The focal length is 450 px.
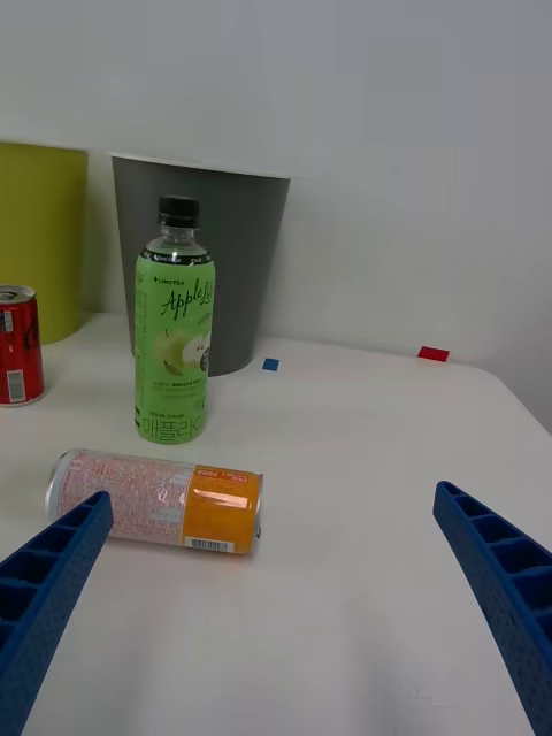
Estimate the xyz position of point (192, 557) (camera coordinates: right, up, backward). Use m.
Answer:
(-0.054, -0.123, -0.294)

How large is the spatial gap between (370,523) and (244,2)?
0.567m

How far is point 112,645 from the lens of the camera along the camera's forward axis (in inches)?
9.21

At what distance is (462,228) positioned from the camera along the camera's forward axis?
0.601 meters

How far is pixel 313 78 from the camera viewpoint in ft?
1.753

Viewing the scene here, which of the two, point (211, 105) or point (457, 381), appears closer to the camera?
point (211, 105)

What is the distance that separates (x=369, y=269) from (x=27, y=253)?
16.93 inches

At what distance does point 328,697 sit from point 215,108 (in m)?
0.596

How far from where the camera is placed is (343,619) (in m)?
0.267

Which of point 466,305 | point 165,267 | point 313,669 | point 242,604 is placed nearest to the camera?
point 313,669

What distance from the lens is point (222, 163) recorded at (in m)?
0.579

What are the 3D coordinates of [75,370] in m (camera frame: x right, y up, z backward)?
(-0.222, -0.002, -0.502)

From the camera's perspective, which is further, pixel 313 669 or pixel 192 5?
pixel 192 5

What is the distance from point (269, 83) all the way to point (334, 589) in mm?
548

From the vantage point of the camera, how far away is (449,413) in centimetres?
53.1

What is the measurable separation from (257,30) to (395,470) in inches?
20.18

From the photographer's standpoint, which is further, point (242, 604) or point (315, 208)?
point (315, 208)

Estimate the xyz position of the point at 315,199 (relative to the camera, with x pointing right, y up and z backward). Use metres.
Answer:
(0.055, 0.225, -0.596)

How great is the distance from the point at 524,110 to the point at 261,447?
510mm

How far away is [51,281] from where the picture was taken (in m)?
0.528

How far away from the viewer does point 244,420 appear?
0.457 meters

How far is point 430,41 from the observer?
0.513 m

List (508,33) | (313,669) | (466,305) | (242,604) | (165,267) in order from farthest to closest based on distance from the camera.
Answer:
(466,305)
(508,33)
(165,267)
(242,604)
(313,669)
